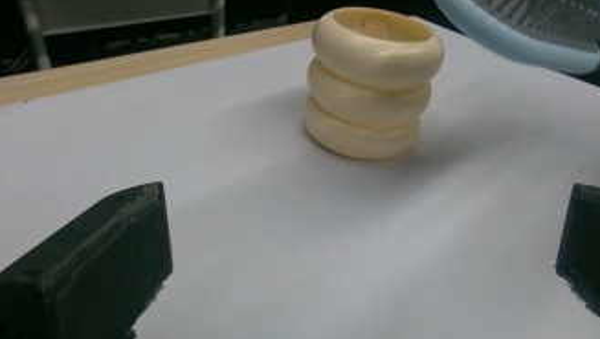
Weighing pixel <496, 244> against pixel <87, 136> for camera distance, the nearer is pixel <496, 244>.
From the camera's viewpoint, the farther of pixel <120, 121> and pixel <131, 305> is pixel <120, 121>.
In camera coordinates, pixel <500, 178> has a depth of 332 mm.
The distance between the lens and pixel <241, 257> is 236 mm.
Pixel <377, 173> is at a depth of 317 mm.
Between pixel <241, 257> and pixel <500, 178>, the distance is 232 mm.
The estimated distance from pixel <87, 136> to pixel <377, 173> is 224 mm.
